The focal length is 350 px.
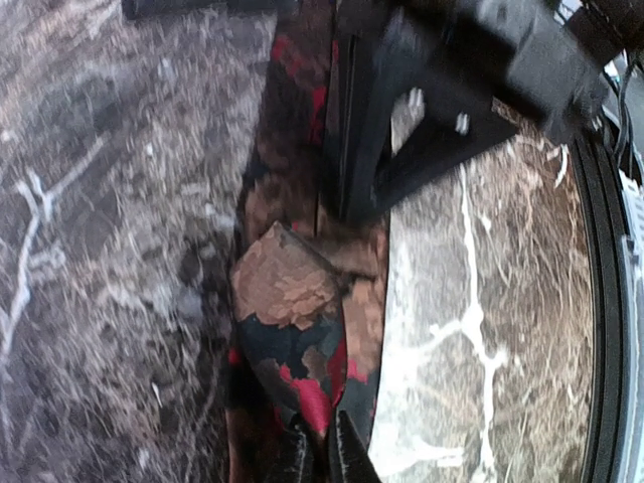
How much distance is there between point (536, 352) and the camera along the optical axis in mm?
161

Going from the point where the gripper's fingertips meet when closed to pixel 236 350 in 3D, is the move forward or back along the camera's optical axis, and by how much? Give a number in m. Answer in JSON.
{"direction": "forward", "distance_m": 0.037}

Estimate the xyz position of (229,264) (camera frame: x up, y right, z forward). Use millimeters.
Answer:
(-9, -35, 143)

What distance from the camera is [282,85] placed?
17.5 cm

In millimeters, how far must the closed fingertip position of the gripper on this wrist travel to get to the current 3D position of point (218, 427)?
54

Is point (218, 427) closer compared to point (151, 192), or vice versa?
point (218, 427)

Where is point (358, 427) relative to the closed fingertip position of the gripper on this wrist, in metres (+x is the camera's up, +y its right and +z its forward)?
(-0.022, 0.016, 0.036)

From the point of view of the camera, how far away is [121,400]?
0.380 ft

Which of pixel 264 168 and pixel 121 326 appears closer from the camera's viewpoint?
pixel 121 326

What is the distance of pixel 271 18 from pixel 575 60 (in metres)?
0.19

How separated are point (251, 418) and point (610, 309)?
0.25m

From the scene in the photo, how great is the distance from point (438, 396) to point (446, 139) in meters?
0.11

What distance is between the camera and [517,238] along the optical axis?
0.589 ft

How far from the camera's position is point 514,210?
0.18 meters

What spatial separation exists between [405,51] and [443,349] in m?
0.13

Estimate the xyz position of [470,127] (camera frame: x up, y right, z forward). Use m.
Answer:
(0.041, 0.056, 0.109)

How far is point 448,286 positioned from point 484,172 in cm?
7.8

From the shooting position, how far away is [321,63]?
185 mm

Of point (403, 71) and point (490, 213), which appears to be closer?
point (403, 71)

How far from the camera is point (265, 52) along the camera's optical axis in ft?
0.59

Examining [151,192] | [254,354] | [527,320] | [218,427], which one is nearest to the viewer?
[254,354]

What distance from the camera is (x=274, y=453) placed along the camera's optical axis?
0.12m

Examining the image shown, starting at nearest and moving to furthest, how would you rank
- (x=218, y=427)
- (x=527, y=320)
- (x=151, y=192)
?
(x=218, y=427), (x=151, y=192), (x=527, y=320)

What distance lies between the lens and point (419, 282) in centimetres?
15.8

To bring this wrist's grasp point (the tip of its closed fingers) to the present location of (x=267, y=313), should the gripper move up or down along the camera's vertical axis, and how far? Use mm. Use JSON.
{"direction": "up", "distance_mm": 36}

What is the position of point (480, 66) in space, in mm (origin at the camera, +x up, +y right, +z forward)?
(50, 47, 81)

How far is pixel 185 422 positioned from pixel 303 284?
8.3 centimetres
